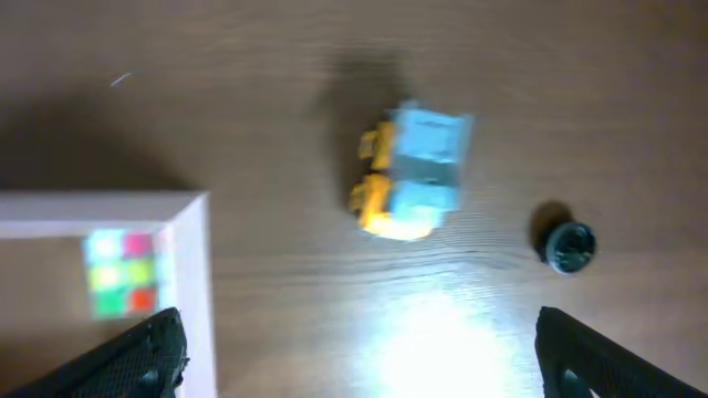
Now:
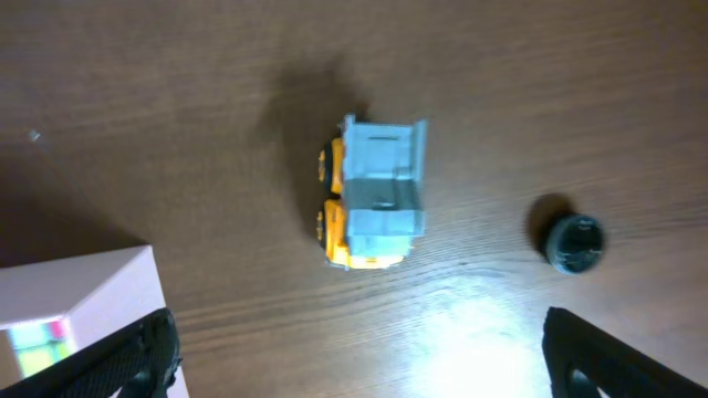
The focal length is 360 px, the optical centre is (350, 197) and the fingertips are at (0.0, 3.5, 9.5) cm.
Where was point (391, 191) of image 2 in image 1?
[434, 170]
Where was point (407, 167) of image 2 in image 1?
[451, 152]
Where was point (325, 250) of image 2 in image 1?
[358, 219]
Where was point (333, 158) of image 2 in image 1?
[380, 138]
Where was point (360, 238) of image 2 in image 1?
[402, 206]
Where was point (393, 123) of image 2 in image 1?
[443, 113]
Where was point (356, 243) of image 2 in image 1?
[398, 211]
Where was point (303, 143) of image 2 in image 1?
[351, 122]
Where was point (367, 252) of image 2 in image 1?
[405, 220]
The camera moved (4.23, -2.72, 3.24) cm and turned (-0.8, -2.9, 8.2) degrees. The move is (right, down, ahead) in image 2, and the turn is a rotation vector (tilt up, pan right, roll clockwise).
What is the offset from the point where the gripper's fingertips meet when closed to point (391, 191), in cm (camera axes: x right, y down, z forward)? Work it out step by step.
Same point in image 1: (434, 170)
Lens distortion: small
Corrected for the turn = (434, 170) rotated by (0.8, 2.9, -8.2) degrees = (448, 151)
Parallax in x = 448 - 391 = 57 px
Pixels from centre = 448 - 350 = 98 px
Depth = (focal length * move right - pixels from centre * move ahead) / parallax = (360 * 4.23 - 98 * 3.24) / 57 = (1522.8 - 317.52) / 57 = 1205.28 / 57 = 21.1 cm
Right of the camera = (x - centre x) * depth / focal length = (391 - 350) * 21.1 / 360 = 2.4 cm
Down from the camera = (y - centre y) * depth / focal length = (191 - 197) * 21.1 / 360 = -0.4 cm
From the fingertips = (right, down, depth) - fingertips = (2.4, -0.4, 21.1) - (0.0, 3.5, 9.5) = (2.4, -3.9, 11.6) cm
Between the fingers? no
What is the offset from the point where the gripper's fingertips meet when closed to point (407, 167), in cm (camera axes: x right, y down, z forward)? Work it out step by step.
Same point in image 1: (451, 152)
Lens distortion: small
Corrected for the turn = (451, 152) rotated by (0.8, 2.9, -8.2) degrees = (463, 131)
Parallax in x = 463 - 407 = 56 px
Pixels from centre = 463 - 350 = 113 px
Depth = (focal length * move right - pixels from centre * move ahead) / parallax = (360 * 4.23 - 113 * 3.24) / 56 = (1522.8 - 366.12) / 56 = 1156.68 / 56 = 20.7 cm
Right of the camera = (x - centre x) * depth / focal length = (407 - 350) * 20.7 / 360 = 3.3 cm
Down from the camera = (y - centre y) * depth / focal length = (167 - 197) * 20.7 / 360 = -1.7 cm
From the fingertips = (right, down, depth) - fingertips = (3.3, -1.7, 20.7) - (0.0, 3.5, 9.5) = (3.3, -5.2, 11.2) cm
Between the fingers? no
